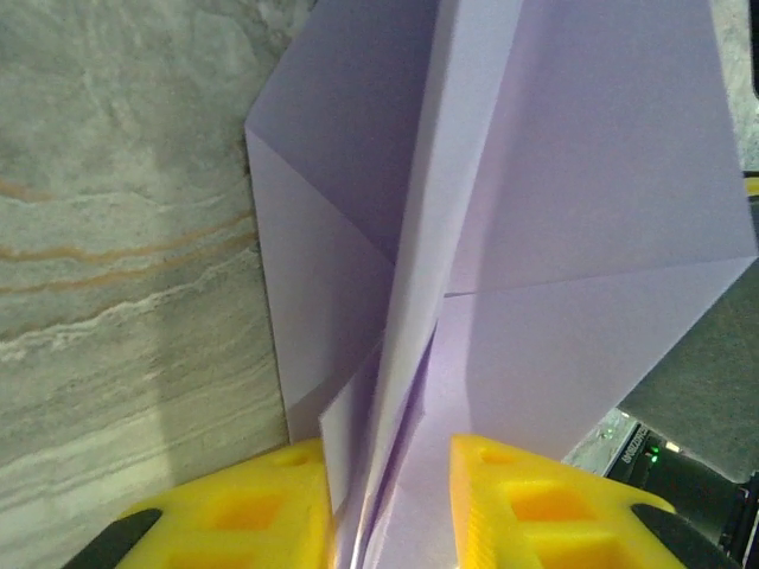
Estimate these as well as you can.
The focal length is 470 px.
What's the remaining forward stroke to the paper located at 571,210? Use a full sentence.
The gripper's remaining advance to be level with the paper located at 571,210 is 5 mm.
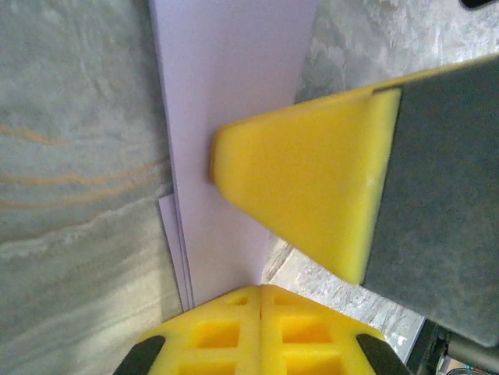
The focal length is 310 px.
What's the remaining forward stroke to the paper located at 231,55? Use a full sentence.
The gripper's remaining advance to be level with the paper located at 231,55 is 13 mm.
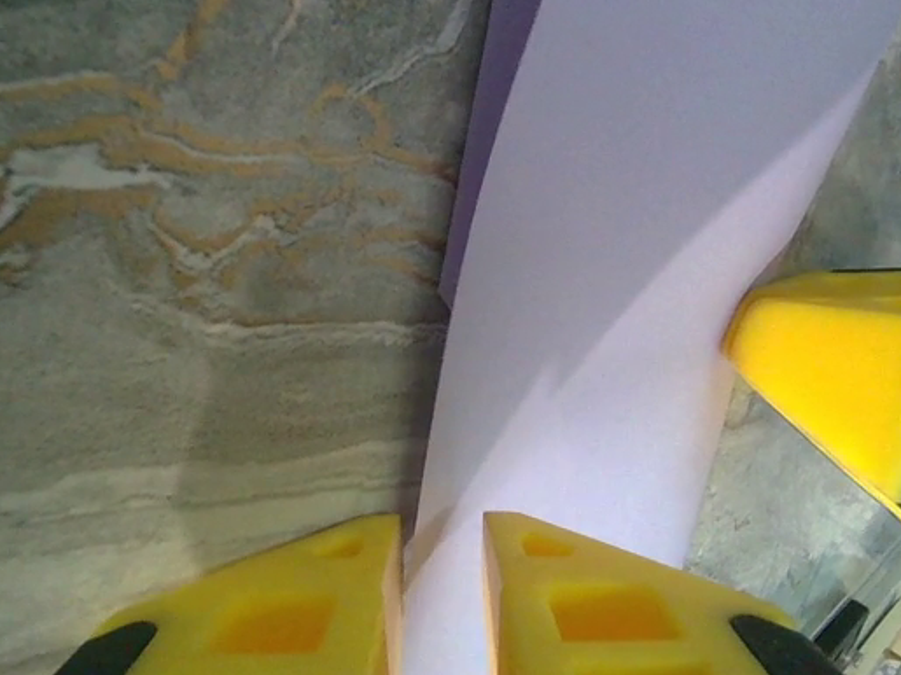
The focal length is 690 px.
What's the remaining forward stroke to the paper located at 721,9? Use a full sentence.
The gripper's remaining advance to be level with the paper located at 721,9 is 39 mm.
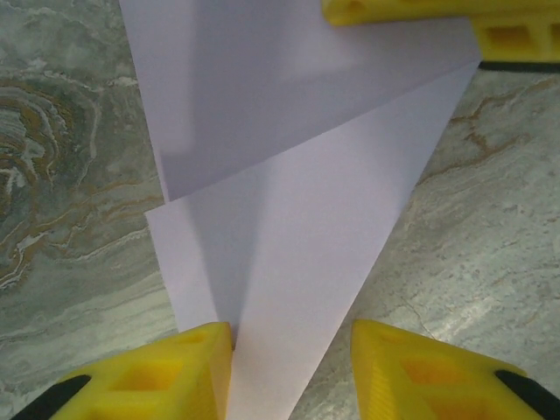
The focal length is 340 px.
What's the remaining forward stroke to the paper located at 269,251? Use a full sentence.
The gripper's remaining advance to be level with the paper located at 269,251 is 32 mm.
